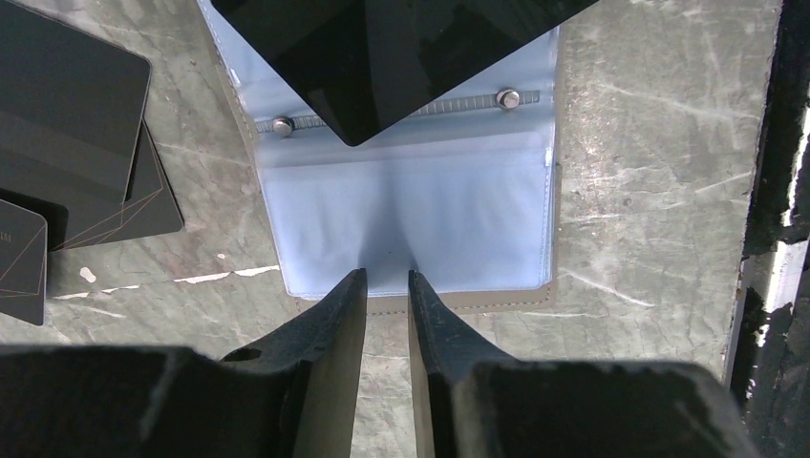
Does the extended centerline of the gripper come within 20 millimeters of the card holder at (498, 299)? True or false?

False.

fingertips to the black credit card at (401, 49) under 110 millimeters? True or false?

True.

